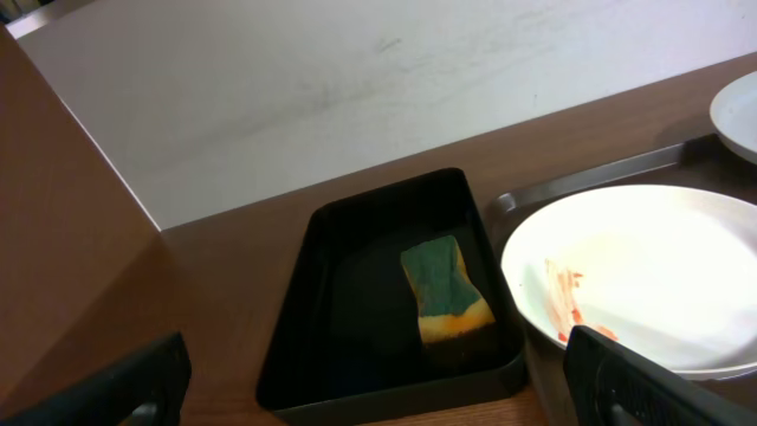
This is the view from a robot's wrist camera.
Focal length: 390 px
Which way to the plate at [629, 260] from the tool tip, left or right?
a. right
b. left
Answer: a.
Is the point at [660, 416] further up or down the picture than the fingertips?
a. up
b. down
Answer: b.
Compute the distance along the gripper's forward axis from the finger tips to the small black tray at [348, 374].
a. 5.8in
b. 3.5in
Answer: a.
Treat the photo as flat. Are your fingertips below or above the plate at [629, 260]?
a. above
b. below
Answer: b.
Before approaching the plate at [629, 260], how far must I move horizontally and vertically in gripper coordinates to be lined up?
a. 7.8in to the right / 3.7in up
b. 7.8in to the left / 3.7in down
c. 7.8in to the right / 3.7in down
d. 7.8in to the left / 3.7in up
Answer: c.
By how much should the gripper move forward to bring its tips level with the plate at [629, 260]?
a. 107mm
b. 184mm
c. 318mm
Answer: b.
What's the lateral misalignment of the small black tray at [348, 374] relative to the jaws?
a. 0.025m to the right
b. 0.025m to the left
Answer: b.
